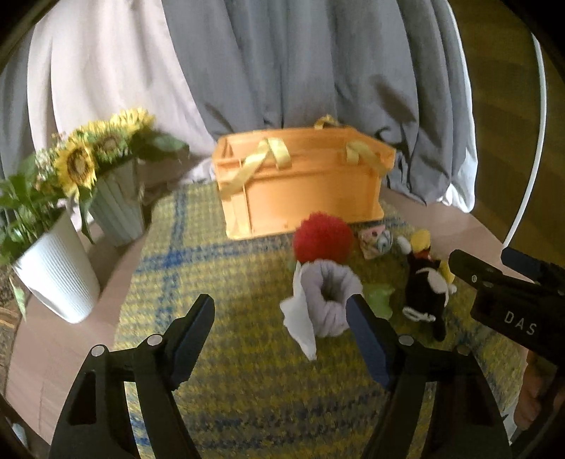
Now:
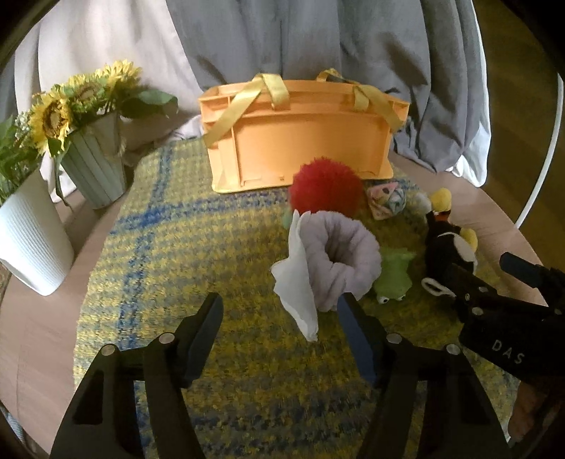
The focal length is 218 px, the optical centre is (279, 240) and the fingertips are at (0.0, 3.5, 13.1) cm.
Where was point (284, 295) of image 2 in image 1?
[290, 326]
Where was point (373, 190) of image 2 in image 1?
[364, 233]
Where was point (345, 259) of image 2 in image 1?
[337, 297]
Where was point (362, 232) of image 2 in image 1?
[350, 276]
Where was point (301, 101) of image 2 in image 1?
[301, 161]
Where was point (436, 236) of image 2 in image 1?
[415, 272]
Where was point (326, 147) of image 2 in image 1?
[323, 198]
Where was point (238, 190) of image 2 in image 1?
[249, 236]
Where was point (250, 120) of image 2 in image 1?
[259, 178]
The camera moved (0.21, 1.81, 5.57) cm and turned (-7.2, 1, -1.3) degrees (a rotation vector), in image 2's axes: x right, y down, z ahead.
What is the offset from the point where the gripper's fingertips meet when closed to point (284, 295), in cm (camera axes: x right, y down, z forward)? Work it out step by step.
Match in image 1: (290, 326)
Lens distortion: small
Without the rotation = (290, 326) rotated by (7.2, -1, 1.3) degrees = (284, 296)
Disparity in y = 296 - 295 = 1 px, too small to triangulate
Depth: about 12.3 cm
Right of the camera = (x - centre x) * depth / focal length = (284 - 279) * 12.3 / 218 = 0.3 cm
Down from the camera = (y - centre y) * depth / focal length = (295 - 240) * 12.3 / 218 = 3.1 cm
From the fingertips = (right, down, depth) - fingertips = (0.3, 3.1, 12.3) - (0.0, 3.5, 13.1) = (0.3, -0.4, -0.8) cm
Between the fingers? yes
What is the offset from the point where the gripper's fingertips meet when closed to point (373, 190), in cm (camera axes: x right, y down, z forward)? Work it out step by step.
Match in image 1: (364, 233)
Lens distortion: too large to triangulate
Depth: about 25.9 cm
Right of the camera: about 12.1 cm
Down from the camera: about -6.5 cm
From the fingertips = (right, down, depth) - fingertips = (12.1, -6.5, 25.9) - (0.0, 3.5, 13.1) = (12.1, -10.0, 12.8) cm
Between the fingers? no
